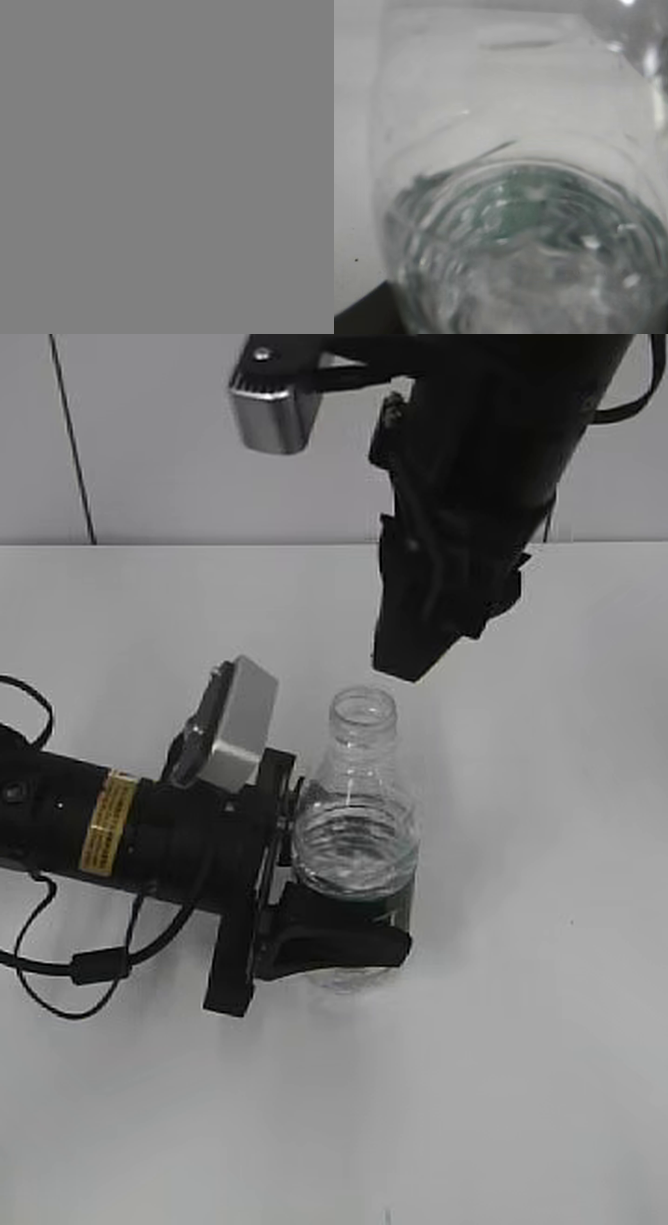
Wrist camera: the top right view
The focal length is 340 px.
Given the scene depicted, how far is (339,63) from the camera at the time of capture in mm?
372

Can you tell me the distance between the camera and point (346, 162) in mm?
241

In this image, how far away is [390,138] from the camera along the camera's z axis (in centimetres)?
26.4

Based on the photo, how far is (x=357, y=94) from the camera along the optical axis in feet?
1.045

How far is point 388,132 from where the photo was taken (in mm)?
269

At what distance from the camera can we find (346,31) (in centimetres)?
45.7

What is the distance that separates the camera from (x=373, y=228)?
19.4cm

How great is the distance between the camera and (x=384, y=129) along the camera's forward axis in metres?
0.272

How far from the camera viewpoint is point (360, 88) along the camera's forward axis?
32.9 cm
